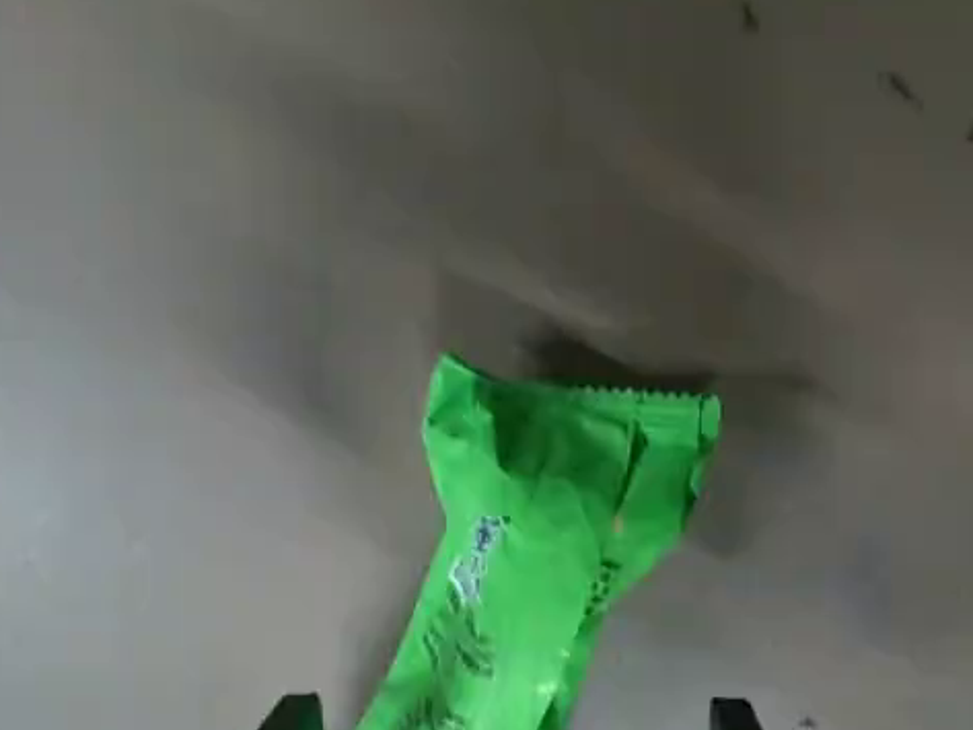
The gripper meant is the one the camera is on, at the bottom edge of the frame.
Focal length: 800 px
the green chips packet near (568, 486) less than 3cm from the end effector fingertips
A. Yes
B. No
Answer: B
